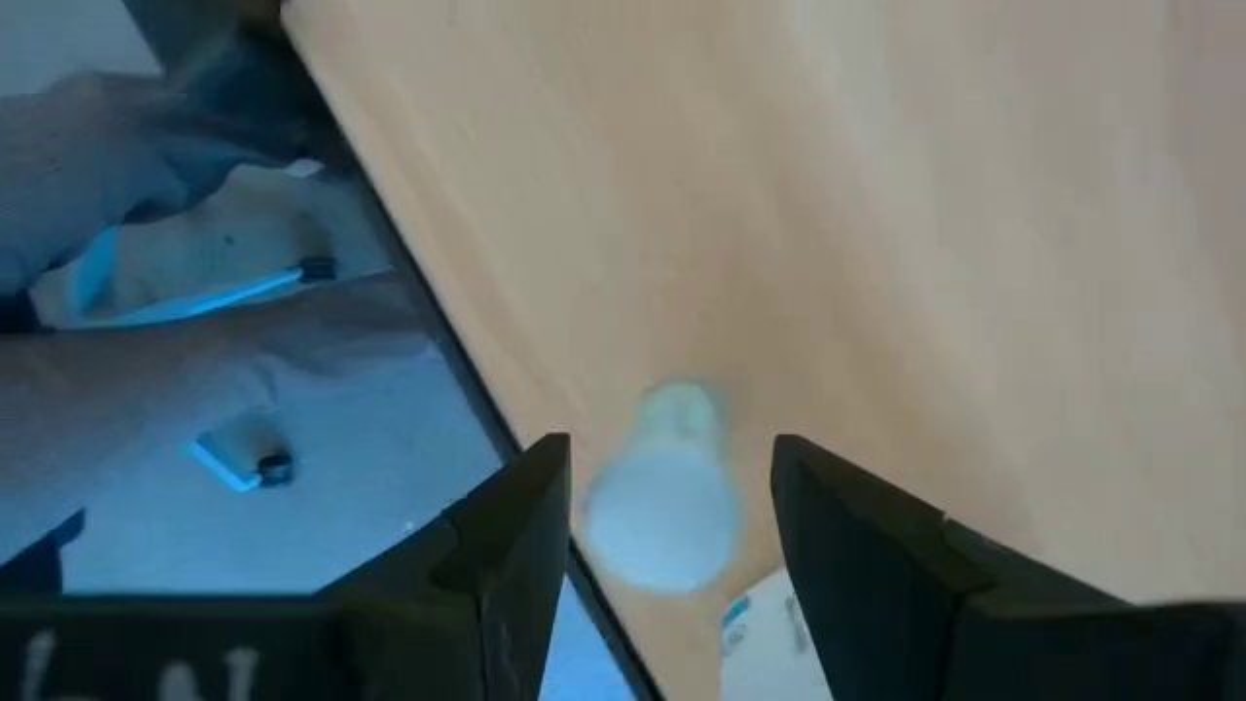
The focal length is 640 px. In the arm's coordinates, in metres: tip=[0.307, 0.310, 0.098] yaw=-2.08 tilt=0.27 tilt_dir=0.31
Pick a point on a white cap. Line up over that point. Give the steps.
White cap: at (664, 495)
Where the gripper would land: (685, 457)
Gap right in the picture ≈ -0.003 m
Gap up in the picture ≈ -0.005 m
Picture right, in the arm's axes = (cos(yaw), sin(yaw)) = (cos(-2.08), sin(-2.08)) = (-0.487, -0.873)
Picture up, in the arm's axes = (-sin(yaw), cos(yaw)) = (0.873, -0.487)
Move = gap right × picture right + gap up × picture up = -0.003 × (-0.487, -0.873) + (-0.005) × (0.873, -0.487) = (-0.003, 0.005) m
Goal = tip + move = (0.307, 0.310) + (-0.003, 0.005) = (0.304, 0.315) m
Length of the move = √((-0.003)² + 0.005²) = 0.006 m
Already lined up (within 0.02 m)? 0.006 < 0.02, so yes
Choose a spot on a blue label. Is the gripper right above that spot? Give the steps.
Blue label: at (766, 624)
Where the gripper would land: (685, 457)
Gap right in the picture ≈ 0.017 m
Gap up in the picture ≈ -0.058 m
Picture right, in the arm's axes = (cos(yaw), sin(yaw)) = (cos(-2.08), sin(-2.08)) = (-0.487, -0.873)
Picture up, in the arm's axes = (-sin(yaw), cos(yaw)) = (0.873, -0.487)
Move = gap right × picture right + gap up × picture up = 0.017 × (-0.487, -0.873) + (-0.058) × (0.873, -0.487) = (-0.059, 0.013) m
Goal = tip + move = (0.307, 0.310) + (-0.059, 0.013) = (0.248, 0.323) m
Length of the move = √((-0.059)² + 0.013²) = 0.060 m
Lined up (within 0.02 m)? 0.060 ≥ 0.02, so no
